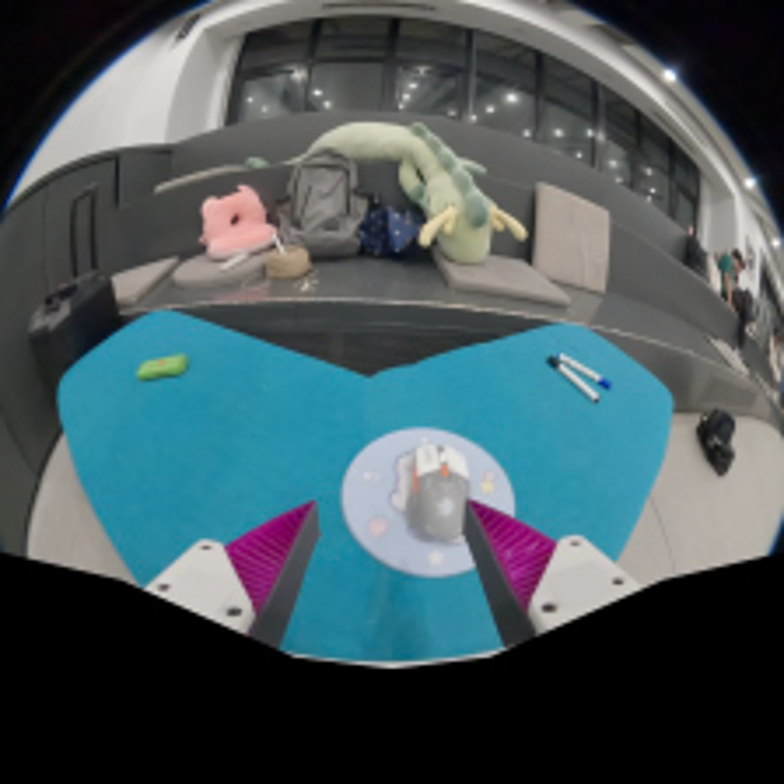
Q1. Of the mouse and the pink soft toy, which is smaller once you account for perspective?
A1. mouse

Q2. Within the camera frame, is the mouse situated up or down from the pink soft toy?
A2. down

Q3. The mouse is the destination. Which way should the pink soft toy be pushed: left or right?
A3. right

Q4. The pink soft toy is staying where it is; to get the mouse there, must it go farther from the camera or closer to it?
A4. farther

